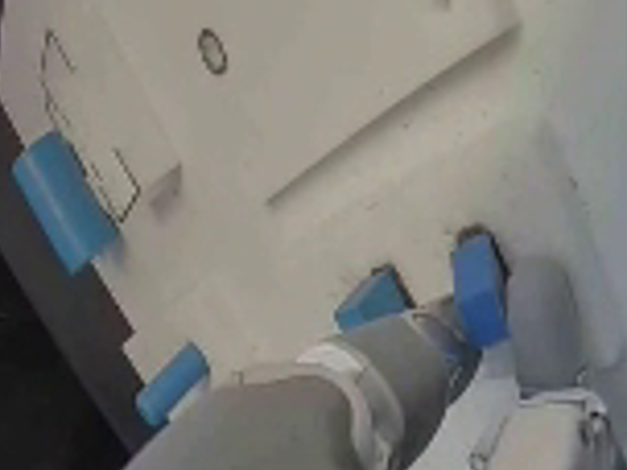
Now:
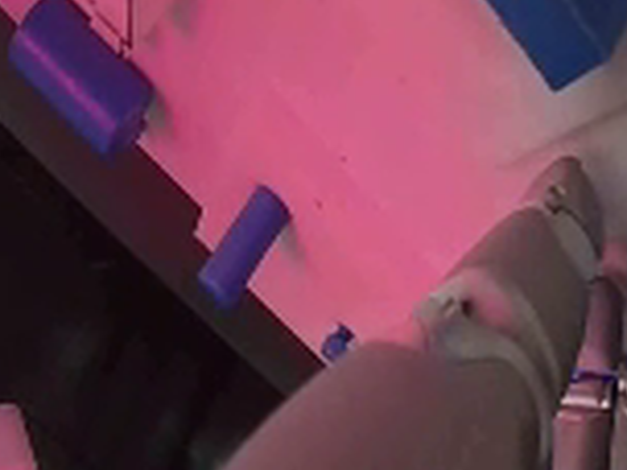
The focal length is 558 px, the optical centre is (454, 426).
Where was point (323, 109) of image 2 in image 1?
[248, 316]
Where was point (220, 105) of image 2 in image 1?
[171, 276]
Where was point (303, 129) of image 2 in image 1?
[230, 321]
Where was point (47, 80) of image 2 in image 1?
[40, 201]
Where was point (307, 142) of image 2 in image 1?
[231, 330]
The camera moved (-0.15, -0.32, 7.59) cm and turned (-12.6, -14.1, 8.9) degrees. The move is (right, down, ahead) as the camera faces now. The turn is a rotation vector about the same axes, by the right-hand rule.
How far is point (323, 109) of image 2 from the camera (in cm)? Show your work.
In image 1: (248, 316)
Lens distortion: too large to triangulate
Depth by eye ≈ 14.9 cm
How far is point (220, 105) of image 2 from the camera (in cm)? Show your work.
In image 1: (171, 276)
Lens distortion: too large to triangulate
Depth by eye ≈ 17.8 cm
